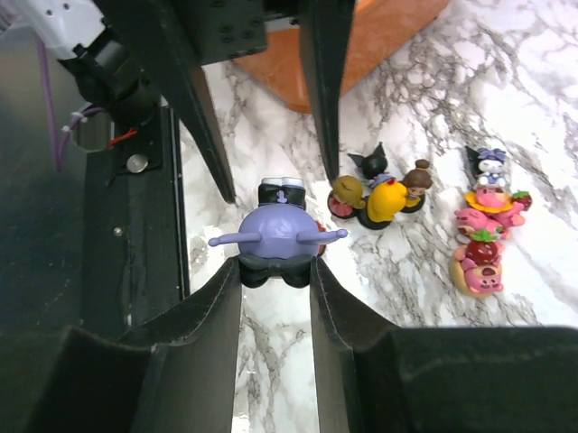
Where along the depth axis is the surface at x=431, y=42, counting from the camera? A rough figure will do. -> Approx. 55 cm
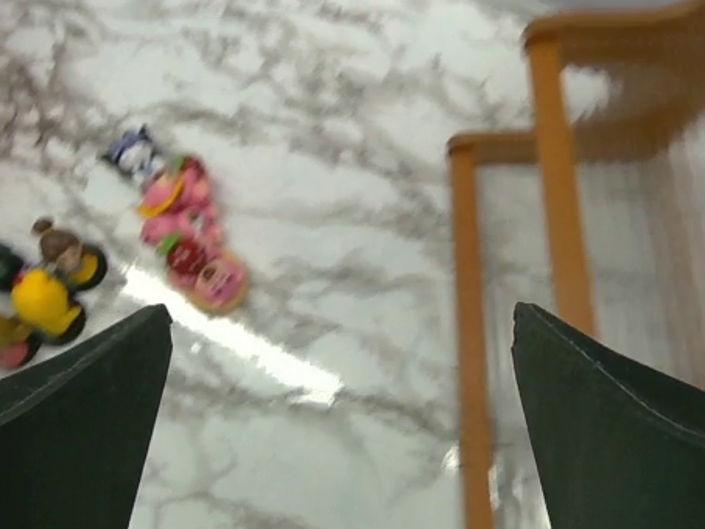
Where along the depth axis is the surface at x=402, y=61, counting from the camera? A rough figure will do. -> Approx. 57 cm
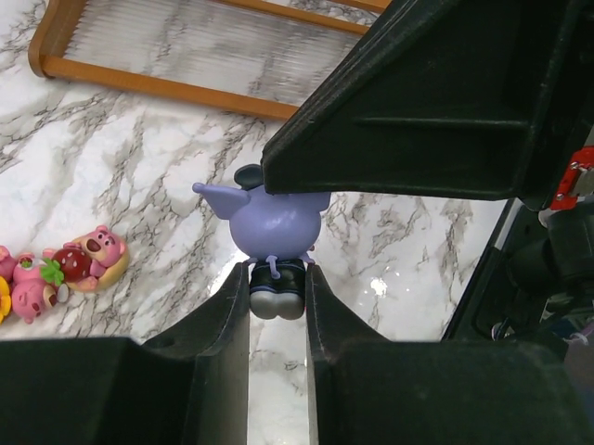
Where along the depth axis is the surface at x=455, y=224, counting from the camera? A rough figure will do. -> Approx. 46 cm
